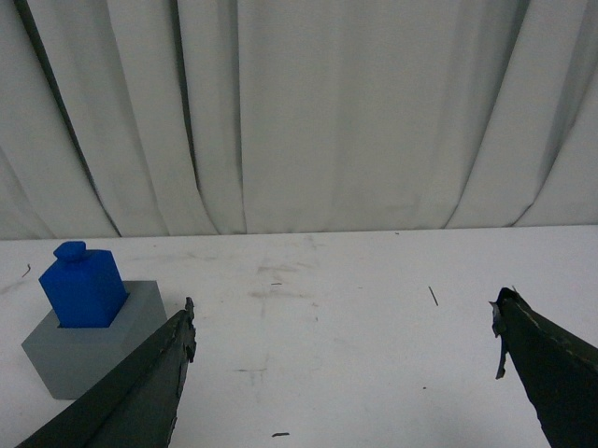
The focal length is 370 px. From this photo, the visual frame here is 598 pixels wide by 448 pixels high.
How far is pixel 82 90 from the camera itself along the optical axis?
0.459 metres

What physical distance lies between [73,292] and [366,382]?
288 mm

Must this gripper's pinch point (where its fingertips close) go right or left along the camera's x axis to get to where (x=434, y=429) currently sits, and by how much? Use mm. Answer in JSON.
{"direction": "right", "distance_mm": 114}

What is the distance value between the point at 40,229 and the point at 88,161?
0.599 feet

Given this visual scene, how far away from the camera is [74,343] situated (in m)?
0.325

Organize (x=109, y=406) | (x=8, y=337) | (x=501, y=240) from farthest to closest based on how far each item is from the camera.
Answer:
1. (x=501, y=240)
2. (x=8, y=337)
3. (x=109, y=406)

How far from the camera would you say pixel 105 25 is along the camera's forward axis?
1.412ft

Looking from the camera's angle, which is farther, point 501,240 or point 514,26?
point 501,240

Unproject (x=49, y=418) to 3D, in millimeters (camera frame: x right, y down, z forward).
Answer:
(-235, 179, 347)

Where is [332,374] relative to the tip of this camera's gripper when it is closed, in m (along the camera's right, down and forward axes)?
(0.026, 0.129, 0.284)

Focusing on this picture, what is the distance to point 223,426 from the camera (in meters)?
0.339

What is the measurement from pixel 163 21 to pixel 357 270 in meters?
0.398

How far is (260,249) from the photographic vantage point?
0.587 m

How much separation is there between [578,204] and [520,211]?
0.094m

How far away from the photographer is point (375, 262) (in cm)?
55.3

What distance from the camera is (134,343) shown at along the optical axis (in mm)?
347

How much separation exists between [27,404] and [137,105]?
0.352 meters

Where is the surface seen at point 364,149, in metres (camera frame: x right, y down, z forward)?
(0.093, -0.112, 0.527)

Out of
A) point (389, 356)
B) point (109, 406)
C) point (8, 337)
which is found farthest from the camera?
point (8, 337)

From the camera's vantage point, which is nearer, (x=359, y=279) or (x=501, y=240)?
(x=359, y=279)

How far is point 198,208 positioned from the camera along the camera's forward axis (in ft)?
1.887

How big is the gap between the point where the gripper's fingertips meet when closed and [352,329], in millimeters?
356

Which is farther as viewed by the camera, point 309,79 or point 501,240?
point 501,240

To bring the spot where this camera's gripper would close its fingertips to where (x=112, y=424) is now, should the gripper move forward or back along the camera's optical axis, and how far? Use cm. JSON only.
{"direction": "back", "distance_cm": 3.5}

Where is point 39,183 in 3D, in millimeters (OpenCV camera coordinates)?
(-382, -66, 542)

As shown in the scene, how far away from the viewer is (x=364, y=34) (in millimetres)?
440

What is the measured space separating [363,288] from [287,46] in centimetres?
32.2
